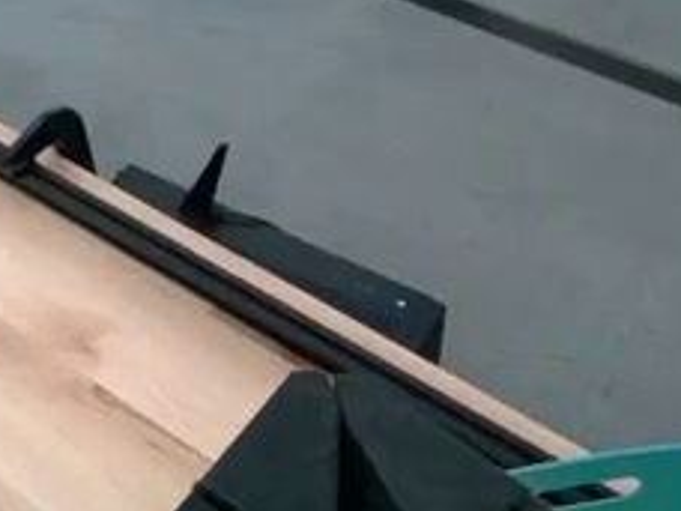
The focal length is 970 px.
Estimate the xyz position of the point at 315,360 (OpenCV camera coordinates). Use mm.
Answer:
(-19, 70, 655)

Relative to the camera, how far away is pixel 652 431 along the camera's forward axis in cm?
160.1

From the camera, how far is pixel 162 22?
7.393 ft

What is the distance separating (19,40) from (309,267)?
1394 millimetres

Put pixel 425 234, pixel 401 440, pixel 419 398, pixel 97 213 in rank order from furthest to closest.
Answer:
pixel 425 234 → pixel 97 213 → pixel 419 398 → pixel 401 440

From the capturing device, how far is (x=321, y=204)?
1907mm

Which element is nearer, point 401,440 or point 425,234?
point 401,440

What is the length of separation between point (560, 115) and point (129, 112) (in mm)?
909

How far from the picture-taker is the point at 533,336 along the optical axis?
1719 millimetres

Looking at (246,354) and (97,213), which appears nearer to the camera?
(246,354)

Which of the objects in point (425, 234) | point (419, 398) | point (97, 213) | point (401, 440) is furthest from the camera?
point (425, 234)

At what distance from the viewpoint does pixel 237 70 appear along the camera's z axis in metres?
2.150

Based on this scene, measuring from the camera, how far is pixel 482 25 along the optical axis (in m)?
2.272

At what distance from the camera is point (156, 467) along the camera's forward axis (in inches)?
23.90

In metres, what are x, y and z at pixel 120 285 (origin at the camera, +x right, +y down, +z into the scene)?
(-0.160, 0.022, 0.692)

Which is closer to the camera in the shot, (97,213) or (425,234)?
(97,213)

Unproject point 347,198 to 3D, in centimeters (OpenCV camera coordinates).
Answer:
(0.9, -11.1, 191.4)

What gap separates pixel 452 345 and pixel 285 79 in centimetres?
76.3

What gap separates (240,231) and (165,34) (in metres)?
1.208

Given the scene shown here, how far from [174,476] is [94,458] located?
0.177 feet

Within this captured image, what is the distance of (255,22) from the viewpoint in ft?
7.410

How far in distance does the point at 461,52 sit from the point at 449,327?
0.758 meters

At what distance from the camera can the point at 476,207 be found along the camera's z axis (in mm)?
1909
